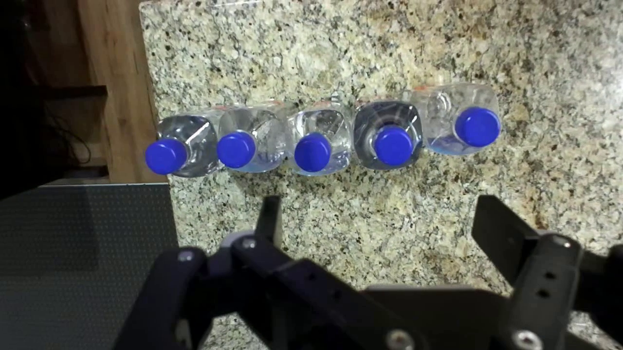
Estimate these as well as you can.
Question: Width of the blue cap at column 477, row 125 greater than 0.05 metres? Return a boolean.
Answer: false

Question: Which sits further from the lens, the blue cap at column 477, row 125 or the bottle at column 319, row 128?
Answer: The bottle lies farther out.

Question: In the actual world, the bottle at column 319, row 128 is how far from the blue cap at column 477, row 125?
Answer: Roughly 13.1 centimetres.

